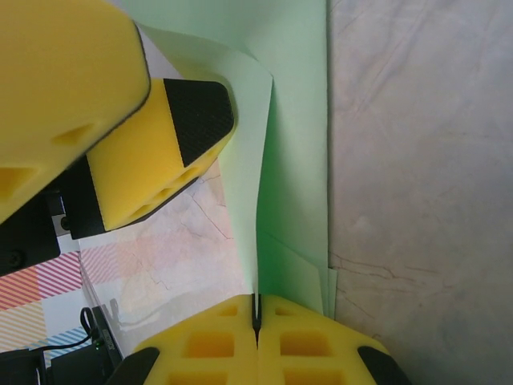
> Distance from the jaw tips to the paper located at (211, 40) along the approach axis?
2.0 inches.
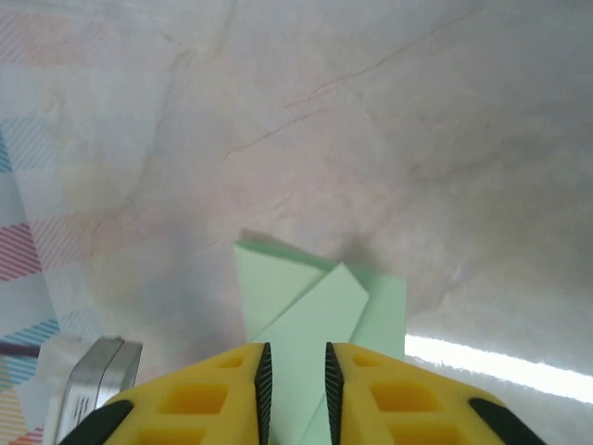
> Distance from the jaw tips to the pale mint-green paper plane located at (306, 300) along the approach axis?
2.6 inches.
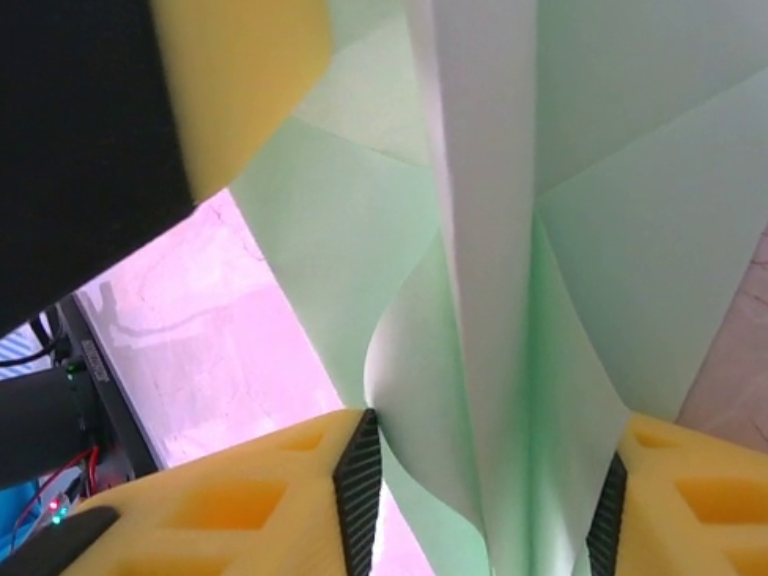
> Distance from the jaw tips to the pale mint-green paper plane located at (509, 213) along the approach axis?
0.8 inches.
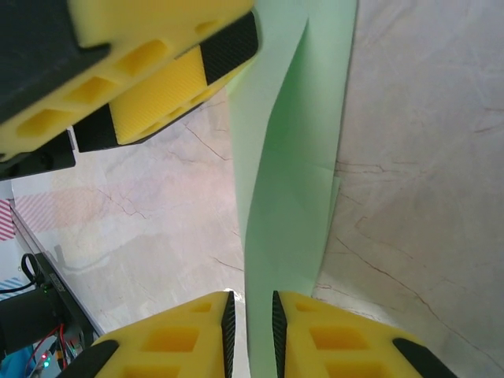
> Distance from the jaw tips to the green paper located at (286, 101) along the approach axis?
1.6 inches.
